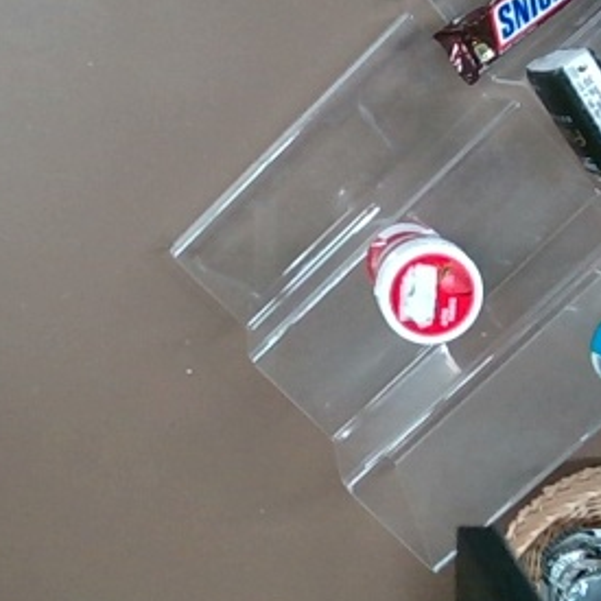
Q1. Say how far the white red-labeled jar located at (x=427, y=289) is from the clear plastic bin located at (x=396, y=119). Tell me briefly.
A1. Close to 21 centimetres.

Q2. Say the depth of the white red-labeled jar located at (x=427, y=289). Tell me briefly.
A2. Roughly 41 centimetres.

